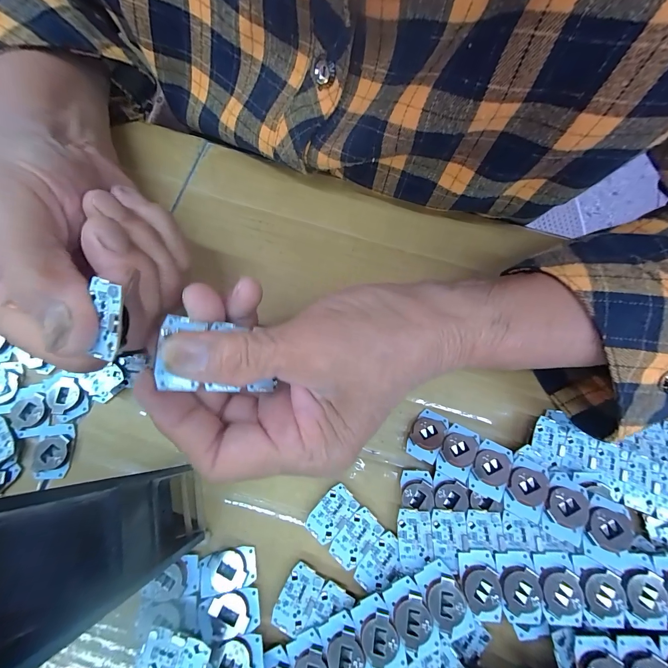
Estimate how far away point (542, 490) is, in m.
0.158
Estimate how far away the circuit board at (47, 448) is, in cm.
17.1
